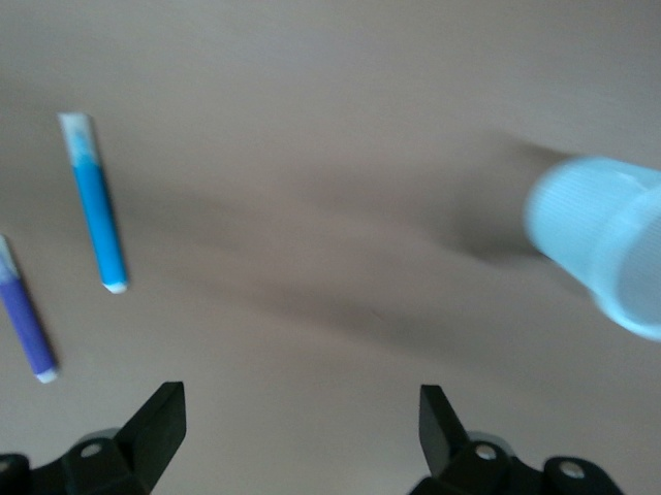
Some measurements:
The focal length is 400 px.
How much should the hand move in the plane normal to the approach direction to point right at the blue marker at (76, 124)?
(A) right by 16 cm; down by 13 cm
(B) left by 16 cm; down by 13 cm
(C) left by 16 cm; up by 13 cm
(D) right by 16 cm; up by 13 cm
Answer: (C)
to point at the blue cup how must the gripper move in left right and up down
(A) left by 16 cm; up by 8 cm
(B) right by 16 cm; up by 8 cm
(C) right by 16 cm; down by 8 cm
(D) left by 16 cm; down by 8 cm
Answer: (B)
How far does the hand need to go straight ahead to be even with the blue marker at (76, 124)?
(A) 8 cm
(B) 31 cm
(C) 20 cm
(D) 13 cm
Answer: (D)
